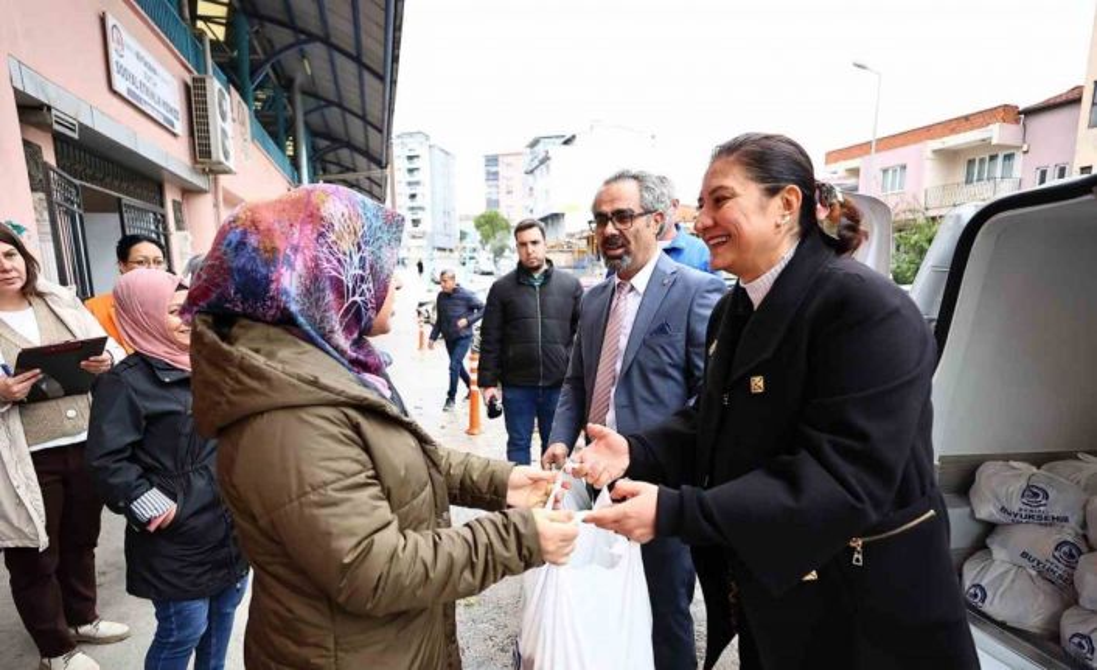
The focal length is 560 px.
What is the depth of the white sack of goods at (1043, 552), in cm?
206.8
